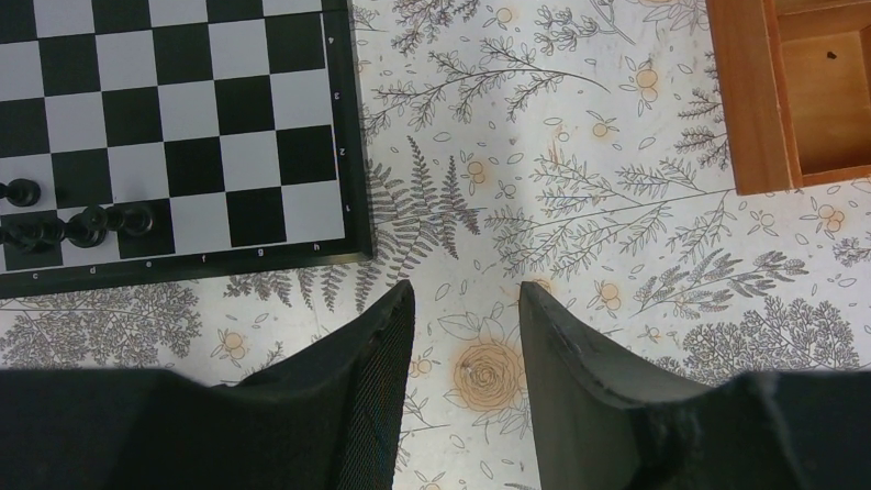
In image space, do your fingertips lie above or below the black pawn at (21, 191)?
below

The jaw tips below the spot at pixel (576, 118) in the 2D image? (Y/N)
Y

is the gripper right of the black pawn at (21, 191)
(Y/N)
Y

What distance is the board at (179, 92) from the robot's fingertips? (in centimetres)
22.3

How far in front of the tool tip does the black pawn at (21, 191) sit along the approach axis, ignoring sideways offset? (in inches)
4.0

